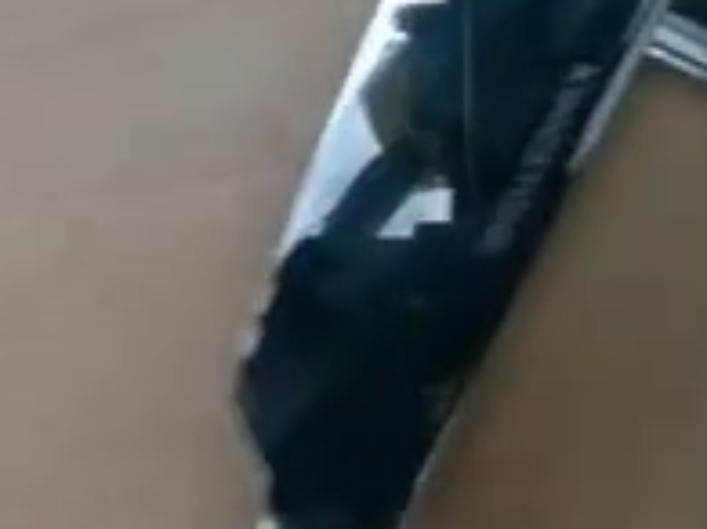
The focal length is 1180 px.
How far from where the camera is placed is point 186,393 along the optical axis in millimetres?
119

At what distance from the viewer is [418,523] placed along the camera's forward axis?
0.115 m

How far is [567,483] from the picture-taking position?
11.1 centimetres

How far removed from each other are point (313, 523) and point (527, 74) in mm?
46

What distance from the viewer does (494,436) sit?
0.112 m

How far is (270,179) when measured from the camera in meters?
0.114

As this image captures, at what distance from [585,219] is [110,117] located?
0.047 metres

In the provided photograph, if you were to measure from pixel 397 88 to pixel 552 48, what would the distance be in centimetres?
1.3

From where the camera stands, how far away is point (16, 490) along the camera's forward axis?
0.126 metres

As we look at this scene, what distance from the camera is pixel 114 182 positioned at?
0.118m

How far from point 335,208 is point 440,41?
1.7cm

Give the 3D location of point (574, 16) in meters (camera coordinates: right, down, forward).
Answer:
(0.018, -0.020, 0.103)

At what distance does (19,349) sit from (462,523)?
50 mm

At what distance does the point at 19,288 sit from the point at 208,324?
22 millimetres

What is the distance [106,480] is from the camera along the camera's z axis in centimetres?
12.3

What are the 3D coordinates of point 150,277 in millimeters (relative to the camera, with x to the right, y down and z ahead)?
(-21, 1, 119)

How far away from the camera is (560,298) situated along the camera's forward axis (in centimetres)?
10.9

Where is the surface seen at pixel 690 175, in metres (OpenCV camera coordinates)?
(0.028, -0.007, 0.106)
